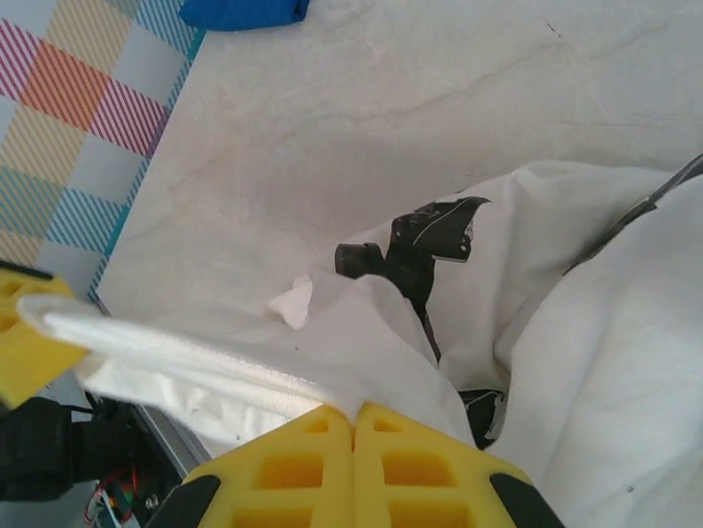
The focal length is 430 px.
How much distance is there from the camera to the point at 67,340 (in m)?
0.169

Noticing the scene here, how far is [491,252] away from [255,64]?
0.424m

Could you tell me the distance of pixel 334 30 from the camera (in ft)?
1.465

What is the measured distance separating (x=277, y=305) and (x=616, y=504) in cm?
26.3

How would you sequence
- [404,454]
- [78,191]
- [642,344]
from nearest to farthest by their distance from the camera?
1. [404,454]
2. [642,344]
3. [78,191]

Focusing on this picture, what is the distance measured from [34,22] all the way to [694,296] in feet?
2.384

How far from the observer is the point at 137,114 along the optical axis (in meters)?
0.664

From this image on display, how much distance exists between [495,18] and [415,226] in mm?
193

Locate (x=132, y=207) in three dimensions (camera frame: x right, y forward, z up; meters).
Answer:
(-0.323, 0.649, 0.088)

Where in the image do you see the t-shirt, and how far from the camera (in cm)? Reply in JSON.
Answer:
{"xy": [593, 330], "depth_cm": 17.6}

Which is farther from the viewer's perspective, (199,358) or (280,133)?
(280,133)

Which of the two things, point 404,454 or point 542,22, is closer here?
point 404,454

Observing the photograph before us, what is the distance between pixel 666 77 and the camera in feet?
0.817

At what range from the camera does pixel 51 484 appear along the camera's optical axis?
40.2 cm

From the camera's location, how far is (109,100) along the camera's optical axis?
630 mm

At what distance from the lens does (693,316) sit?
0.155 metres

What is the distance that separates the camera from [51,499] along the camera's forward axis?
411 mm

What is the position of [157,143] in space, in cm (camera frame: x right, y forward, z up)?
(-30.7, 69.9, 19.8)
